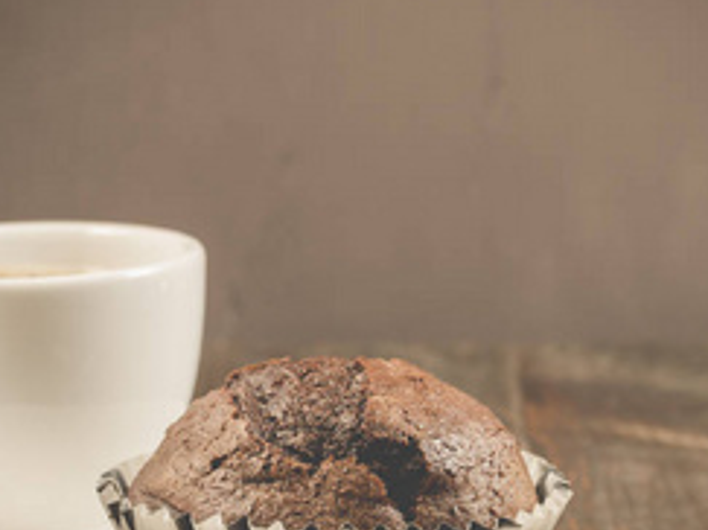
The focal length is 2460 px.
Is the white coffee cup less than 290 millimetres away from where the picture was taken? no
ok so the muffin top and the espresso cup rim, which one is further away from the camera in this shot espresso cup rim
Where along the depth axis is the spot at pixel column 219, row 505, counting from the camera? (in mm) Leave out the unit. 411
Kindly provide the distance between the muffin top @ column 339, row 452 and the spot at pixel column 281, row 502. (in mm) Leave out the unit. 15
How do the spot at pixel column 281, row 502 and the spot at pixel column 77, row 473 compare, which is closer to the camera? spot at pixel column 281, row 502
